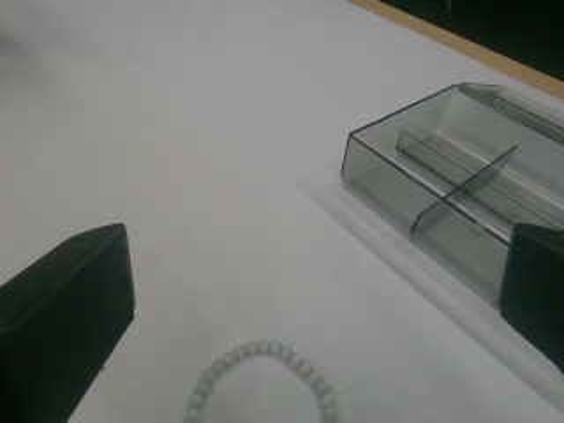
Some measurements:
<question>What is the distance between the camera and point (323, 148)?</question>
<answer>11.6 in.</answer>
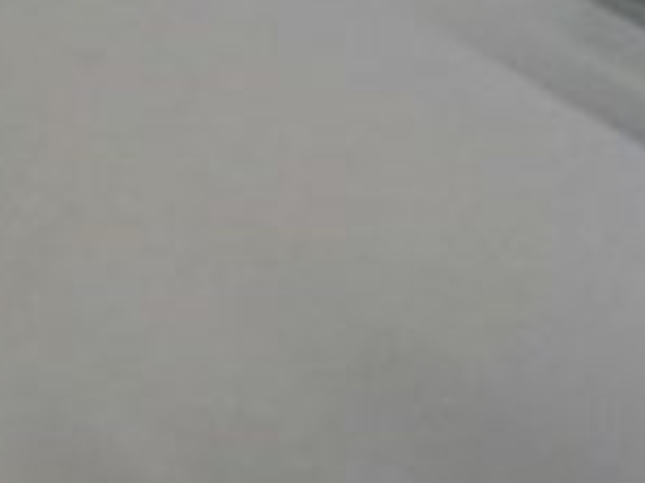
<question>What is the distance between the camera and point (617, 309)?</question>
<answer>5.5 in.</answer>
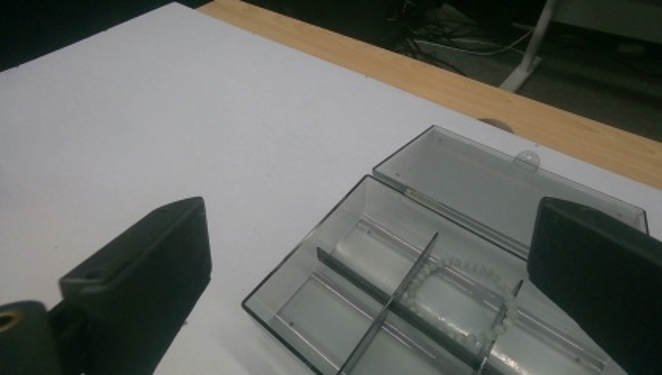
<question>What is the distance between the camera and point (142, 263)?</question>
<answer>2.5 in.</answer>
